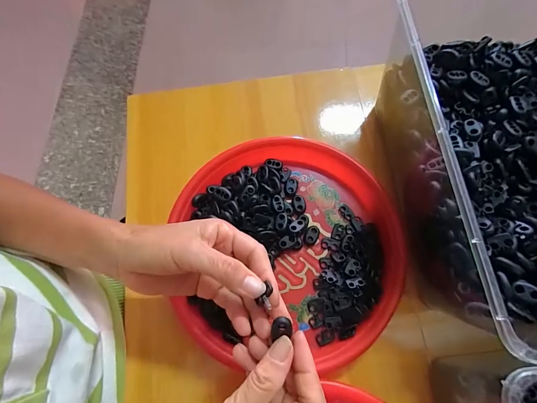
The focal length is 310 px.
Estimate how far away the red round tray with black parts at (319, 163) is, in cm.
32.2
